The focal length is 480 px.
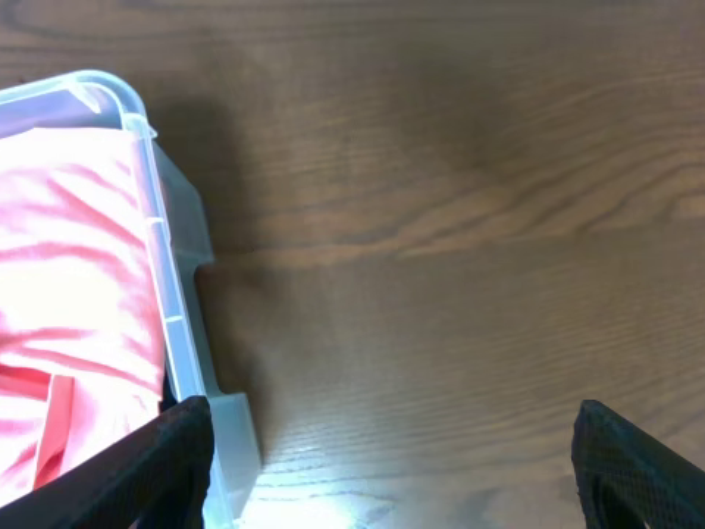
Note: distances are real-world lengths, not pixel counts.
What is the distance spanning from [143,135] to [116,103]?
2.3 cm

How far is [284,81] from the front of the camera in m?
0.397

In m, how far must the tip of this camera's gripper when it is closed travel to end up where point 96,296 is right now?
0.211

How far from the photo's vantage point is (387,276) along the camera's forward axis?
1.217ft

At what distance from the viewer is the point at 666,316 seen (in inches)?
13.90

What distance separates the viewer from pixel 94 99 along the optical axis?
275 millimetres

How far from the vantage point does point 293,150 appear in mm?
389

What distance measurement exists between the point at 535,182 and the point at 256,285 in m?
0.236

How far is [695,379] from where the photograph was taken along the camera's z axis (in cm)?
34.5

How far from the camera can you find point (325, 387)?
363 mm

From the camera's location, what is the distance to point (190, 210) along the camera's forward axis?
0.359 metres

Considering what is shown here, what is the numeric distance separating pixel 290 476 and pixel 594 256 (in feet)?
0.945

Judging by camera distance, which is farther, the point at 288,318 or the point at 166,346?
the point at 288,318

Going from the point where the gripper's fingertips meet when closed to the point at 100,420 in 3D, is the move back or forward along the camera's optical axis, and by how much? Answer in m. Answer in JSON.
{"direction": "forward", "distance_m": 0.145}

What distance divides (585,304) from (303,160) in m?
0.251

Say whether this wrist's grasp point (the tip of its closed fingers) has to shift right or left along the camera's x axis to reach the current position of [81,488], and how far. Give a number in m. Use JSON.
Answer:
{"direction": "left", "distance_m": 0.042}

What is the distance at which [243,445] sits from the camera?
13.08 inches

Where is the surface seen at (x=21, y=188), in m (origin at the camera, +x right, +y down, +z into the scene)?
(-0.180, -0.041, 0.275)

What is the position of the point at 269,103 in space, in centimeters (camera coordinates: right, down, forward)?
(-6.7, -13.1, 39.5)

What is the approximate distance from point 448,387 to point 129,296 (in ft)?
0.742

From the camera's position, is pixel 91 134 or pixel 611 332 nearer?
pixel 91 134

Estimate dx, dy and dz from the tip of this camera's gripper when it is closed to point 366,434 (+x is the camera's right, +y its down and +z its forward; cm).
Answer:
(0.3, 9.2, 26.2)

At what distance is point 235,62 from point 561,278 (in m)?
0.318

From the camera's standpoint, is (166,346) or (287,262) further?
(287,262)

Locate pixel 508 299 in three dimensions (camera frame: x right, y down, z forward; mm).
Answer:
(122, 27, 363)
